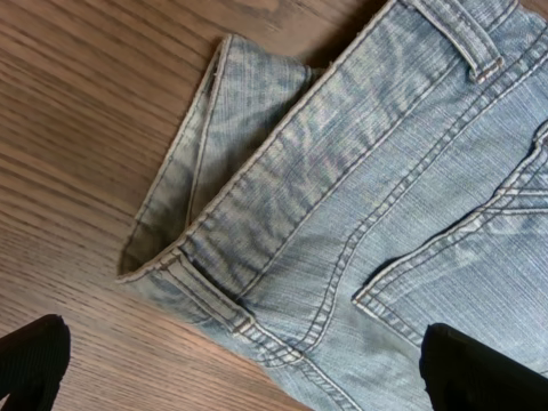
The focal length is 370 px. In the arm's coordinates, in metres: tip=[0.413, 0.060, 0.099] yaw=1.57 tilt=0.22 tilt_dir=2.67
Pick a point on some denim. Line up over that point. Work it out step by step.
Denim: pixel (375, 206)
Spot straight below the gripper: (226, 220)
Error right in the image ≈ 0.082 m
Error up in the image ≈ 0.006 m
Image right, in the arm's axes = (cos(yaw), sin(yaw)) = (cos(1.57), sin(1.57)) = (0.001, 1.000)
Image up, in the arm's axes = (-sin(yaw), cos(yaw)) = (-1.000, 0.001)
Move = error right × image right + error up × image up = 0.082 × (0.001, 1.000) + 0.006 × (-1.000, 0.001) = (-0.006, 0.082) m
Goal = tip + move = (0.413, 0.060) + (-0.006, 0.082) = (0.407, 0.142) m
Length of the move = √((-0.006)² + 0.082²) = 0.082 m
Already lined up (within 0.02 m)? 0.082 ≥ 0.02, so no
